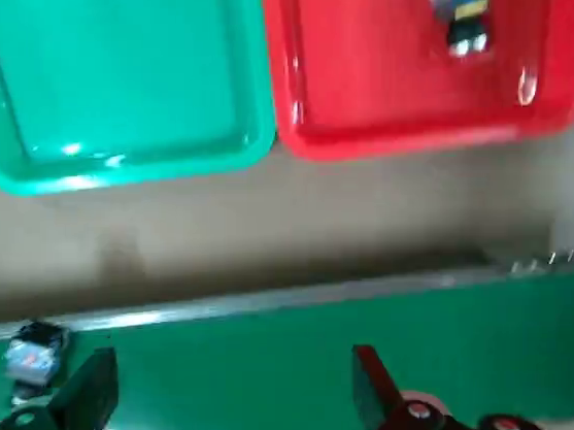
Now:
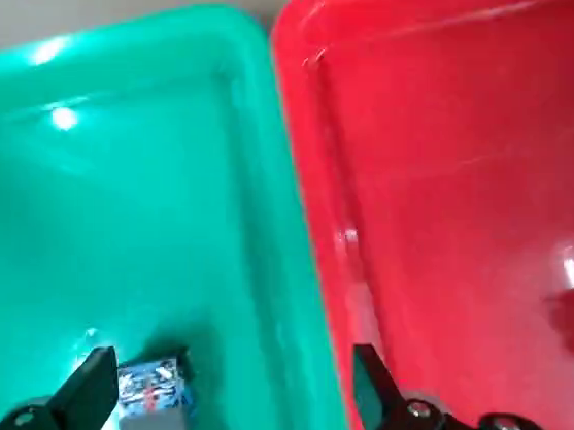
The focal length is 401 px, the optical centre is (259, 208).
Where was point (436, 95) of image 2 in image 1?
out of view
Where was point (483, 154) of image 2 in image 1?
out of view
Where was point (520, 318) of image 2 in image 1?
out of view
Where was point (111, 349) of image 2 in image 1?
on the gripper
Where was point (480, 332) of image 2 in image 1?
out of view
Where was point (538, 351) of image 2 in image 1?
out of view
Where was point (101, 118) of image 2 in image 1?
out of view
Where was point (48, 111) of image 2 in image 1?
out of view
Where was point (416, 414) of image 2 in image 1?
on the gripper
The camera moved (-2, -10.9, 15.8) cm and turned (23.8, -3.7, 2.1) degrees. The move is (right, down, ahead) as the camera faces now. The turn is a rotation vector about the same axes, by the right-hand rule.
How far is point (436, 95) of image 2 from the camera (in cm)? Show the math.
Same point in image 1: out of view, so can't triangulate
Estimated depth: about 22.9 cm
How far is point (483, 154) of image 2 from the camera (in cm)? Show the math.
Same point in image 1: out of view, so can't triangulate
Estimated depth: about 22.3 cm
